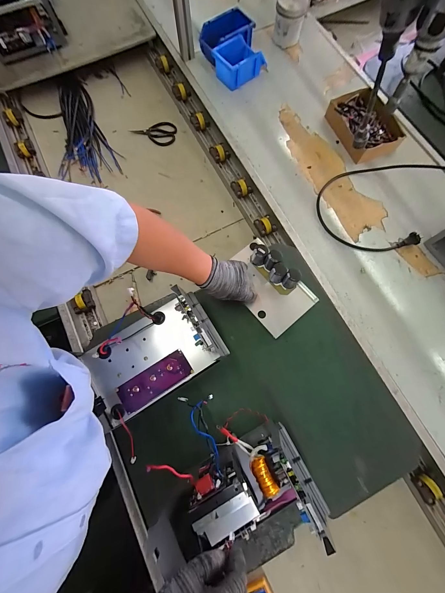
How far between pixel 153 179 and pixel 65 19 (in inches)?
32.56

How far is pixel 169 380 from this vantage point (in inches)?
18.29

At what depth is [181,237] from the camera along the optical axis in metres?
0.422

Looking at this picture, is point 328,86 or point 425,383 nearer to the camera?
point 425,383

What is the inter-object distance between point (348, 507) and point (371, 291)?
485 millimetres

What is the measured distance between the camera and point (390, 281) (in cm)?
67.3

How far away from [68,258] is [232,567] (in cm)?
44.0

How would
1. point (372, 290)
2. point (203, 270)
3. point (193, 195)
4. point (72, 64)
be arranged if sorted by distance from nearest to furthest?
1. point (203, 270)
2. point (372, 290)
3. point (193, 195)
4. point (72, 64)

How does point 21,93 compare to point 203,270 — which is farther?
point 21,93

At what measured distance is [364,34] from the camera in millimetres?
1072

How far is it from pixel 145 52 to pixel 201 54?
10.39 inches

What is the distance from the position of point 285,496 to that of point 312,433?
0.150 metres

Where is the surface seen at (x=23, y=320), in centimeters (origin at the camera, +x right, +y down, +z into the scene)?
(-19.7, 2.4, 25.0)

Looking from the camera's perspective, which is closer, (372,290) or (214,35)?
(372,290)

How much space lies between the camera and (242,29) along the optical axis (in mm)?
831

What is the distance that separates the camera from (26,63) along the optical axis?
0.903m

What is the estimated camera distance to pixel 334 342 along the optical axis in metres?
0.625

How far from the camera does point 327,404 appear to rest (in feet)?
1.953

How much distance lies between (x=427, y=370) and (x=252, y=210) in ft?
2.045

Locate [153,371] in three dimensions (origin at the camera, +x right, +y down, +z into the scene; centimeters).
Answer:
(-12.8, 14.0, 46.9)

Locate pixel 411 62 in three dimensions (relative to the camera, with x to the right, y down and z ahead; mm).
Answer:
(216, -268, 294)

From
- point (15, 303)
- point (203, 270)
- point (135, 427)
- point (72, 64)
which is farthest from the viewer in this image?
point (72, 64)

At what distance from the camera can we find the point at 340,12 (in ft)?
3.417
